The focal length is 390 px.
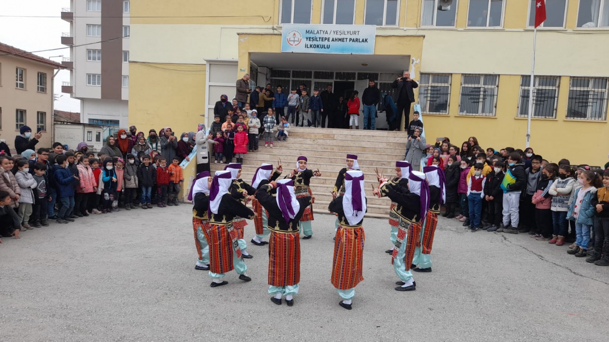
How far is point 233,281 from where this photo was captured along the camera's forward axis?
566 centimetres

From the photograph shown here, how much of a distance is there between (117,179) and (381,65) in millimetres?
11203

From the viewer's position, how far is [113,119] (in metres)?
40.1

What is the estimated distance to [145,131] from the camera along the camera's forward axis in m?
17.9

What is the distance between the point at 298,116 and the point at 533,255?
36.9ft

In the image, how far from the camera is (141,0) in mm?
17594

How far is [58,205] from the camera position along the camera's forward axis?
29.2ft

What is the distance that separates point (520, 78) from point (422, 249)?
12149 mm

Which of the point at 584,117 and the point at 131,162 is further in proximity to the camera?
the point at 584,117

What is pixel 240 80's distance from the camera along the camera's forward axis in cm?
1412

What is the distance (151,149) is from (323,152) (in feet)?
18.0

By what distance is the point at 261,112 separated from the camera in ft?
50.1

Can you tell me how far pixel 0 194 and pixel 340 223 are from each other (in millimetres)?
6138

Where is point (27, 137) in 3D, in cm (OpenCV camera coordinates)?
(-718, -86, 1009)

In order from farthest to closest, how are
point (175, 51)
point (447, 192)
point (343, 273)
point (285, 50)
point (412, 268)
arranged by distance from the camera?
point (175, 51), point (285, 50), point (447, 192), point (412, 268), point (343, 273)

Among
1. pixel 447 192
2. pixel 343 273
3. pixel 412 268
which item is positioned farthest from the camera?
pixel 447 192

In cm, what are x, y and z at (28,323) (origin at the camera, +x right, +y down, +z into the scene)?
(-296, 163, 418)

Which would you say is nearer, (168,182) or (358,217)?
(358,217)

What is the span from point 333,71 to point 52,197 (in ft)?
41.3

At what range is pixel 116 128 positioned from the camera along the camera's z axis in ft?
111

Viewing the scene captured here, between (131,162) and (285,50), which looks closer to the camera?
(131,162)

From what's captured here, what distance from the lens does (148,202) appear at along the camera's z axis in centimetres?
1073

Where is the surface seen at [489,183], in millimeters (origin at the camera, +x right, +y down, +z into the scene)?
(4357, 305, 9172)
